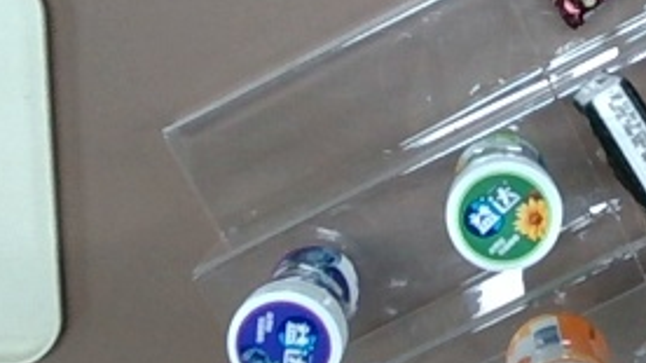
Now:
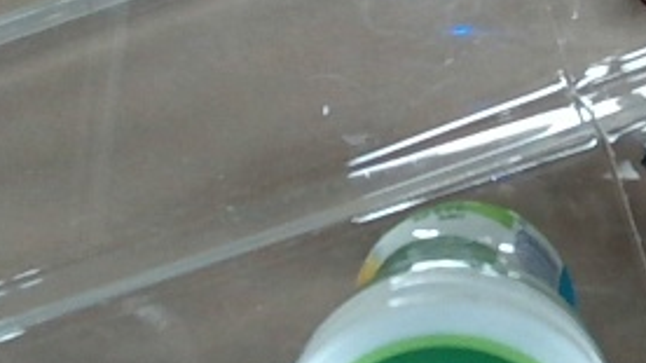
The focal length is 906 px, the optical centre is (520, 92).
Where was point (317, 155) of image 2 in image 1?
[425, 121]
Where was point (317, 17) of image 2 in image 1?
[415, 52]
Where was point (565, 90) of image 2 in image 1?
[539, 74]
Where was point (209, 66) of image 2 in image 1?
[365, 84]
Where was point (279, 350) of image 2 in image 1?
[420, 219]
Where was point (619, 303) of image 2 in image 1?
[585, 173]
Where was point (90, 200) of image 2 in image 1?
[315, 159]
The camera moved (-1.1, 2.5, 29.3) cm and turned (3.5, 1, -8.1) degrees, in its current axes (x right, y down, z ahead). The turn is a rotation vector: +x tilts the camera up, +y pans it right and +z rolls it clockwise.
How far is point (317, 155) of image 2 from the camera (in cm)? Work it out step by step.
Match in image 1: (425, 121)
Lens distortion: small
Without the rotation = (425, 121) rotated by (-3.5, -1, 8.1) degrees = (402, 162)
Parallax in x = 402 - 317 = 85 px
Pixels from centre = 402 - 520 = -118 px
Depth = (focal length × move right - pixels from centre × move ahead) / parallax = (906 × (-1.1) - (-118) × 29.3) / 85 = (-996.6 - (-3457.4)) / 85 = 2460.8 / 85 = 29.0 cm
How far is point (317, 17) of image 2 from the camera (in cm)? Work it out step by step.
Match in image 1: (415, 52)
Lens distortion: small
Without the rotation = (415, 52) rotated by (-3.5, -1, 8.1) degrees = (402, 92)
Parallax in x = 402 - 317 = 85 px
Pixels from centre = 402 - 520 = -118 px
Depth = (focal length × move right - pixels from centre × move ahead) / parallax = (906 × (-1.1) - (-118) × 29.3) / 85 = (-996.6 - (-3457.4)) / 85 = 2460.8 / 85 = 29.0 cm
